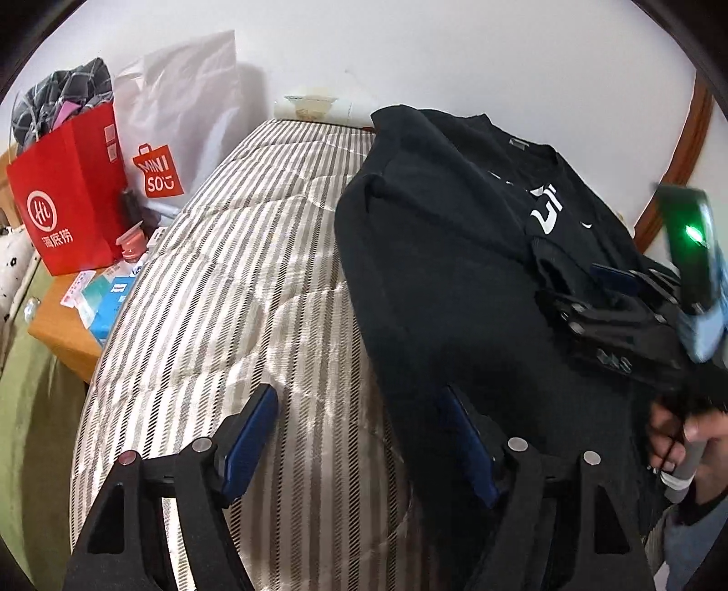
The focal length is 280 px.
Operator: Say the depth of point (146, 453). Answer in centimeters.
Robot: about 8.7 centimeters
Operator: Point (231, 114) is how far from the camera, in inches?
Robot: about 12.4 inches
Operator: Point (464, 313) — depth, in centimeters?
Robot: about 15.6 centimeters
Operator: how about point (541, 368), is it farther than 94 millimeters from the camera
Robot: yes
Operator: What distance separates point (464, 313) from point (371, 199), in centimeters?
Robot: about 11.2 centimeters
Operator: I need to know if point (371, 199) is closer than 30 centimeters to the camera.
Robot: yes
